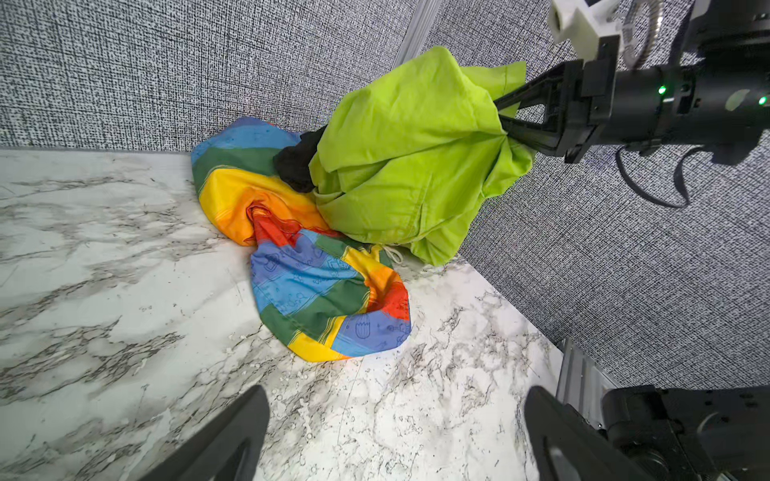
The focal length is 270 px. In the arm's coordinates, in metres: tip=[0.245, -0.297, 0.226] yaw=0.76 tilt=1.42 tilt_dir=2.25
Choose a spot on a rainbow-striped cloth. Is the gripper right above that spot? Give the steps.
Rainbow-striped cloth: pixel (330, 291)
Going straight down, the gripper lands: below the picture
Offset right in the picture: about 0.002 m
Offset up in the picture: about 0.241 m
Picture right, in the arm's axes = (cos(yaw), sin(yaw)) = (cos(0.76), sin(0.76)) = (0.725, 0.689)
Picture up, in the arm's axes = (-sin(yaw), cos(yaw)) = (-0.689, 0.725)
Move = offset right * picture right + offset up * picture up = 0.002 * (0.725, 0.689) + 0.241 * (-0.689, 0.725) = (-0.165, 0.176) m
Target = tip + move = (0.245, -0.297) + (-0.165, 0.176) = (0.080, -0.121) m
Distance to move = sqrt((-0.165)^2 + 0.176^2) = 0.241 m
Lined up (within 0.02 m)? 0.241 >= 0.02, so no
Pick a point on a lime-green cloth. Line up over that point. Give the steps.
Lime-green cloth: pixel (415, 154)
Going straight down, the gripper lands: below the picture
Offset right in the picture: about 0.027 m
Offset up in the picture: about 0.257 m
Picture right, in the arm's axes = (cos(yaw), sin(yaw)) = (cos(0.76), sin(0.76)) = (0.725, 0.689)
Picture up, in the arm's axes = (-sin(yaw), cos(yaw)) = (-0.689, 0.725)
Move = offset right * picture right + offset up * picture up = 0.027 * (0.725, 0.689) + 0.257 * (-0.689, 0.725) = (-0.157, 0.205) m
Target = tip + move = (0.245, -0.297) + (-0.157, 0.205) = (0.088, -0.092) m
Distance to move = sqrt((-0.157)^2 + 0.205^2) = 0.258 m
Lined up before the move (within 0.02 m)? 0.258 >= 0.02, so no
